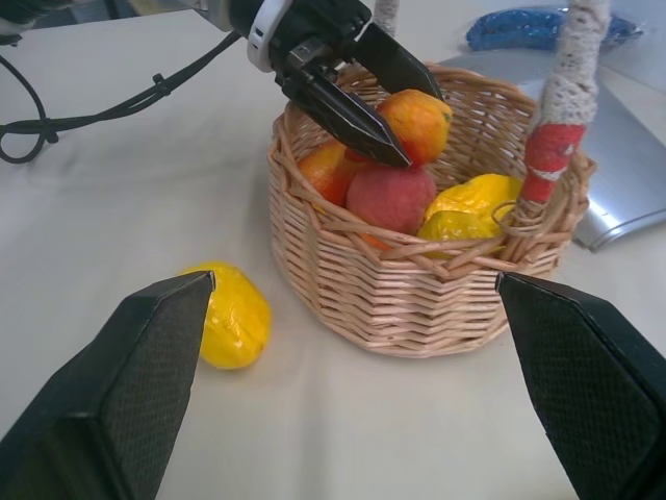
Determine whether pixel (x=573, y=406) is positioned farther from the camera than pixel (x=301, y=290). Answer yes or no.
No
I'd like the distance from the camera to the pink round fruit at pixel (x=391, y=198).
26.0 centimeters
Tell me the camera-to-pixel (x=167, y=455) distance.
7.2 centimeters
